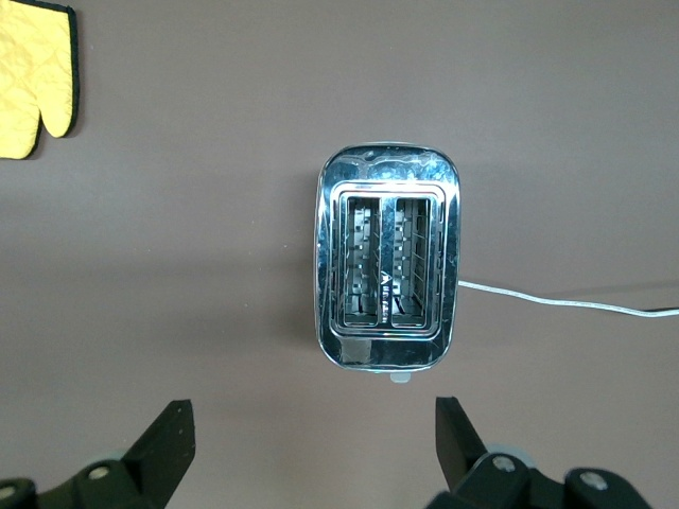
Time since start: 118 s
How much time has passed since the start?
118 seconds
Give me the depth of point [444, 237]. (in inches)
about 17.3 inches
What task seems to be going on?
Possibly reaching for a kitchen appliance
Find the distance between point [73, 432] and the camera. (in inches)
about 26.5 inches
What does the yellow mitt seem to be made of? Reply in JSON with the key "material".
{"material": "fabric"}
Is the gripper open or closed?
The gripper is open.
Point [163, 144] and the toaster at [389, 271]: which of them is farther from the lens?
point [163, 144]
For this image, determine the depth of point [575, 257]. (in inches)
about 24.0 inches
